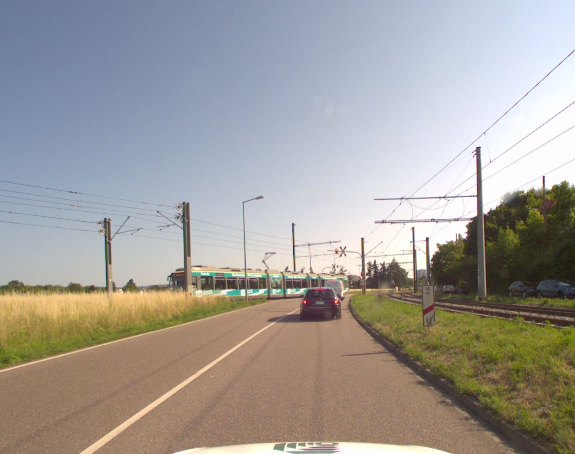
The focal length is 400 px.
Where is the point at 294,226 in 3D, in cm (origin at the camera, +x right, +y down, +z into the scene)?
(106, 11, 5955)

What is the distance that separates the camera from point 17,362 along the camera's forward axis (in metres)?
8.33

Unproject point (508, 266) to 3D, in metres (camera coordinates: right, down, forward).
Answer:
(22.82, 4.05, 40.60)

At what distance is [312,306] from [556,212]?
91.4 ft

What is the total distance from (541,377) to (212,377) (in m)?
4.84

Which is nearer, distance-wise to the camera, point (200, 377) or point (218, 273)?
point (200, 377)

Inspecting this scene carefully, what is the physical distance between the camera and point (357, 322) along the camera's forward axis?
1610 cm

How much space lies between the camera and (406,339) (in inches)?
350

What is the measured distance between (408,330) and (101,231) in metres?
29.1

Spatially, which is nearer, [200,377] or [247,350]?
[200,377]

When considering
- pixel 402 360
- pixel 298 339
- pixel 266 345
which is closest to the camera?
pixel 402 360

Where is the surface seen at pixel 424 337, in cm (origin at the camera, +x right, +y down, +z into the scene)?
(313, 249, 882)

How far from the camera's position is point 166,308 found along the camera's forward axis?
65.9 feet

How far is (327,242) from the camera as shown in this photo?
5623cm

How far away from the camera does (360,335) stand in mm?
11774

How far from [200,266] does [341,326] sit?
25.4m

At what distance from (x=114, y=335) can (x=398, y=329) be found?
8.79m

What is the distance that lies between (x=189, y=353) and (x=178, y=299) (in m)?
13.8

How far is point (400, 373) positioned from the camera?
6.49 metres

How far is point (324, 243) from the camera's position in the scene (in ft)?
185

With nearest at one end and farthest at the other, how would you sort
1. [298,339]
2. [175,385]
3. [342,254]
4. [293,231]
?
[175,385], [298,339], [342,254], [293,231]

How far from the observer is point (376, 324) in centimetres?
1289

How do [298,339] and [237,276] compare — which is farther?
[237,276]
